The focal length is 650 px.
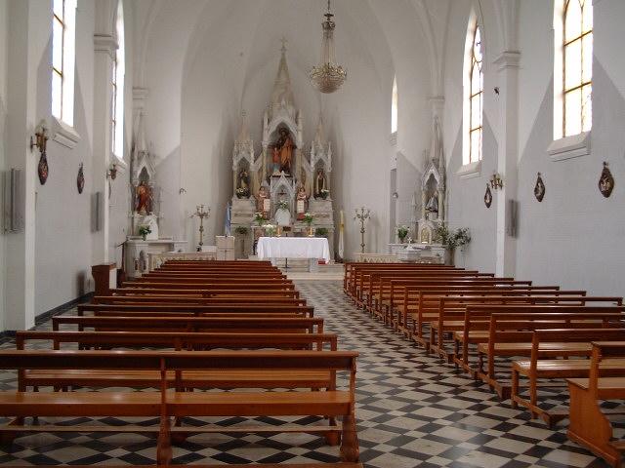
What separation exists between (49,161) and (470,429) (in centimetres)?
925

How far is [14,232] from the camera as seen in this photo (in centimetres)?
959

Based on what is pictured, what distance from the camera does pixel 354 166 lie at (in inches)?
1046

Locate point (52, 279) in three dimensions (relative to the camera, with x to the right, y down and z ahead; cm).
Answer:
(-482, 84, 1209)

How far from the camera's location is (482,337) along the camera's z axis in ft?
24.1

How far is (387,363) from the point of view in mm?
7996

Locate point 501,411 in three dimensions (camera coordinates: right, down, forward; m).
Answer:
(1.70, 1.60, 5.86)

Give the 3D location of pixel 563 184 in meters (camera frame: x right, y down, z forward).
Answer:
(5.19, -1.02, 13.47)

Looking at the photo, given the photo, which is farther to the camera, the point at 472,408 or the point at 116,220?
the point at 116,220

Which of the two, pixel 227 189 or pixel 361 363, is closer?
pixel 361 363

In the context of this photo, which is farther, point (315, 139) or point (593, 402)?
point (315, 139)

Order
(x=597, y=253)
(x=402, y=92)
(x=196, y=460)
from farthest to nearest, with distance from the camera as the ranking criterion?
(x=402, y=92), (x=597, y=253), (x=196, y=460)

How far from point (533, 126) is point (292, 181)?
12.9 metres

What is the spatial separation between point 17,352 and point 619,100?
35.0 ft

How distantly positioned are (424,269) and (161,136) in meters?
11.3

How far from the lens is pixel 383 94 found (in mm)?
26109

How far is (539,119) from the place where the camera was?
1484 cm

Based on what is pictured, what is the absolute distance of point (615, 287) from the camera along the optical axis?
11328mm

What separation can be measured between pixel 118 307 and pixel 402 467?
146 inches

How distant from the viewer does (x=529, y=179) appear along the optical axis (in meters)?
15.2

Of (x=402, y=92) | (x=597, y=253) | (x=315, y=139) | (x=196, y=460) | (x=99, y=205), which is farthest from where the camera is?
(x=315, y=139)

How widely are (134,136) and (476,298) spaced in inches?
589

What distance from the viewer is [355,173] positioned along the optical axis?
2656 cm
